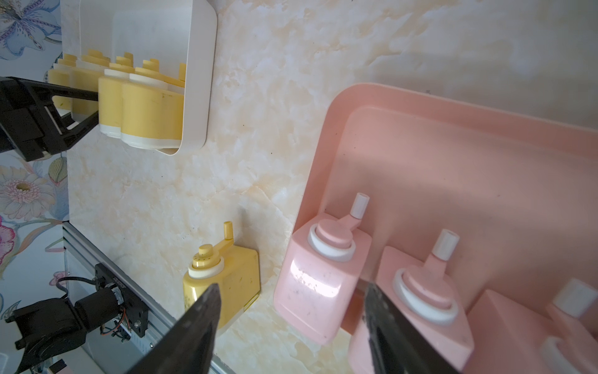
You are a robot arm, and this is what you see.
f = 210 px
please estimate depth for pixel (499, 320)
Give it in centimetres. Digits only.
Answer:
13.3
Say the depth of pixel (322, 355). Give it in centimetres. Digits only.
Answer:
24.2
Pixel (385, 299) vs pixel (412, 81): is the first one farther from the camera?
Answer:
nope
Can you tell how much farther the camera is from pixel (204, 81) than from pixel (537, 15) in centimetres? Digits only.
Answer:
12.0
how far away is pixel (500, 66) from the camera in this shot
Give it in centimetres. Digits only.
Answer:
14.8
